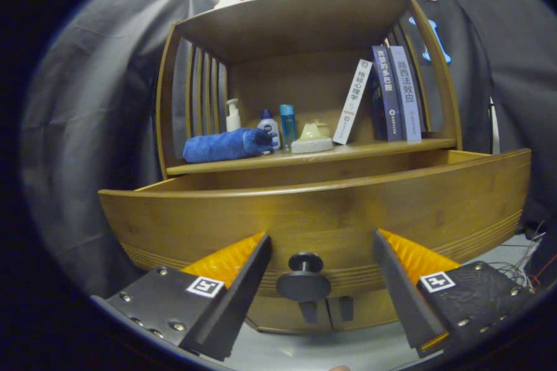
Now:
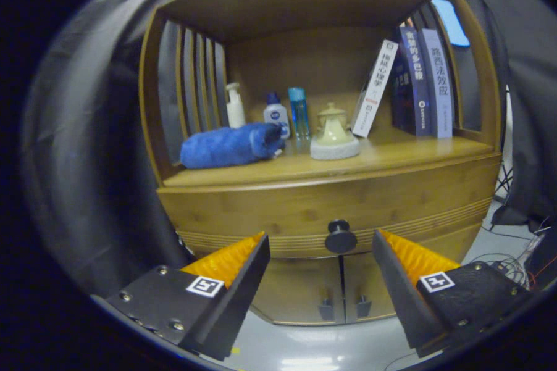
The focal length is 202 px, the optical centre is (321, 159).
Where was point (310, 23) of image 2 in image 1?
[301, 48]
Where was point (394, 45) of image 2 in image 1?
[369, 64]
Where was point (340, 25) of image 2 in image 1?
[327, 49]
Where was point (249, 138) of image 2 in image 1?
[242, 136]
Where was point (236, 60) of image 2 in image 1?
[236, 80]
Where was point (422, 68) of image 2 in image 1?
[391, 81]
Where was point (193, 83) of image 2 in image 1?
[199, 94]
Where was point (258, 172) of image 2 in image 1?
[246, 163]
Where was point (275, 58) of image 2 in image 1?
[270, 79]
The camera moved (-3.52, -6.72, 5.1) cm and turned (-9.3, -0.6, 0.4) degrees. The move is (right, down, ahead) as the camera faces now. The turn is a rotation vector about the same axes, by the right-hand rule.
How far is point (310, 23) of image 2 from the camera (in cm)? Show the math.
In image 1: (301, 48)
Lens distortion: too large to triangulate
Estimated depth ≈ 45.2 cm
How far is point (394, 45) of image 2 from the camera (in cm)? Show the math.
In image 1: (369, 64)
Lens distortion: too large to triangulate
Estimated depth ≈ 35.0 cm
